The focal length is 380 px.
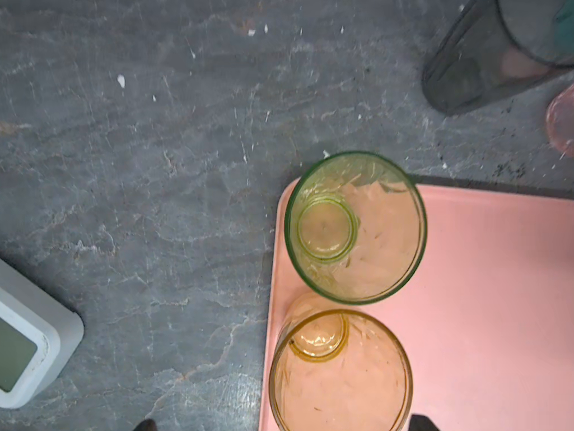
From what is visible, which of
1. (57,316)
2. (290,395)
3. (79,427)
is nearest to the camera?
(290,395)

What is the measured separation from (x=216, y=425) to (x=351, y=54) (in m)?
0.35

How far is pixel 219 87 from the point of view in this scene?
1.185ft

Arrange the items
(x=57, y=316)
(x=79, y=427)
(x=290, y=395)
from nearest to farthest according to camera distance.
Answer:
(x=290, y=395), (x=57, y=316), (x=79, y=427)

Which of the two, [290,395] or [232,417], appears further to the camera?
[232,417]

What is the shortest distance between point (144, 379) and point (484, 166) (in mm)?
377

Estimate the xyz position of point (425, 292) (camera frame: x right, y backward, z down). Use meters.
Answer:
(0.132, -0.358, 0.069)

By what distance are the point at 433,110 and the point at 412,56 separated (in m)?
0.05

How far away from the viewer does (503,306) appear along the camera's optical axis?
0.36 metres

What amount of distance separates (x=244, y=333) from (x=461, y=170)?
0.26m

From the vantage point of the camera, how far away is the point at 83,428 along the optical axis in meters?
0.35

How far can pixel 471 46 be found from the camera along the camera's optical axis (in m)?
0.27

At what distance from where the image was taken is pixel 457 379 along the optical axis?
0.36 metres

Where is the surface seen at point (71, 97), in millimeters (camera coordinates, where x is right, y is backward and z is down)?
(-202, -356, -103)

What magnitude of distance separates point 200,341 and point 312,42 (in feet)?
0.94

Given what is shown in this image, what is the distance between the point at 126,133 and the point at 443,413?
1.285 ft

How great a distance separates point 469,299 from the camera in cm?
36.0

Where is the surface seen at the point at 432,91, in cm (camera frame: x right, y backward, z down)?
(13.3, -34.8, -10.6)

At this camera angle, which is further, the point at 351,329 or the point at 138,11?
the point at 138,11

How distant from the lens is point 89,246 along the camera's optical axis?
1.154 ft

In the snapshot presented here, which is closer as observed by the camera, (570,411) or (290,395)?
(290,395)

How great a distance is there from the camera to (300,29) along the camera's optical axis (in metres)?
0.37

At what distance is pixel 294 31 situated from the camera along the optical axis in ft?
1.20
